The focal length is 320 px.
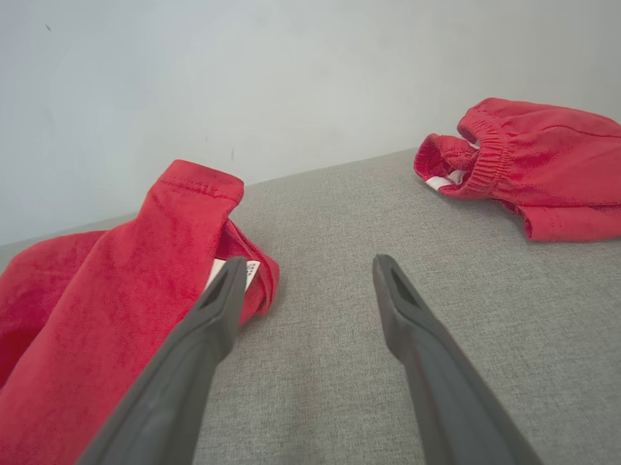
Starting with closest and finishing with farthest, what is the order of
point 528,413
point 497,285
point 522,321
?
point 528,413, point 522,321, point 497,285

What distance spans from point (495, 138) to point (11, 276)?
316 mm

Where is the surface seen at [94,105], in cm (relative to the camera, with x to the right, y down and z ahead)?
(-34.7, -20.4, 53.1)

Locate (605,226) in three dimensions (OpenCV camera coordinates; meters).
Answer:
(0.184, -0.004, 0.190)

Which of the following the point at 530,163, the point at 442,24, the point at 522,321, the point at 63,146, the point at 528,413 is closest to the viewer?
the point at 528,413

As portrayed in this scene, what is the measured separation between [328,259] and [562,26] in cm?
54.0

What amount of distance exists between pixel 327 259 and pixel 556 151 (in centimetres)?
17.2

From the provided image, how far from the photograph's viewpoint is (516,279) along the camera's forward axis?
18.2 cm

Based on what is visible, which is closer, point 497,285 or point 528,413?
point 528,413

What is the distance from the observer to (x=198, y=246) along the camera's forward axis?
0.670 ft

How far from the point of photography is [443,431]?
55 mm

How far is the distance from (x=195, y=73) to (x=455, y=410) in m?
0.569

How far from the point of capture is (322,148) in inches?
22.39

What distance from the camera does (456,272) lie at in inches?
7.72

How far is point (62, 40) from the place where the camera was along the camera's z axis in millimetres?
485

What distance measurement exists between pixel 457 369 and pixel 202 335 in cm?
5.9

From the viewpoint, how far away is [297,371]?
16.5cm

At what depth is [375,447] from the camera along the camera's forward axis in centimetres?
12.9

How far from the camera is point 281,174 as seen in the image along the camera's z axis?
23.33 inches

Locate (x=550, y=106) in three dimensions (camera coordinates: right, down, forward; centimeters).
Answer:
(18.4, -9.7, 24.1)

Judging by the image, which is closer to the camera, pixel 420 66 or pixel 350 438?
pixel 350 438

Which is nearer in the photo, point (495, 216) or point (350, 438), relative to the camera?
point (350, 438)

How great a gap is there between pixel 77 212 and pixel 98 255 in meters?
0.553
